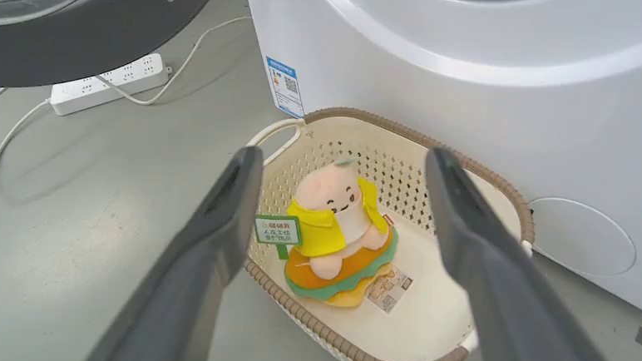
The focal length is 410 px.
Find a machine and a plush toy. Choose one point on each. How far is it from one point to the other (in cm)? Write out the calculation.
Machine: pixel (576, 0), depth ~ 31.3 cm
Plush toy: pixel (343, 254), depth ~ 44.6 cm
Gap in the image plane ~ 29.6 cm
Depth gap = 44.6 - 31.3 = 13.3 cm
Distance = sqrt(gap in the image plane**2 + depth gap**2) = sqrt(29.6**2 + 13.3**2) = 32.5 cm
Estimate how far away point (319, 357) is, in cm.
45.4
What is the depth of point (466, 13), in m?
0.386
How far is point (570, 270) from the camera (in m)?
0.467
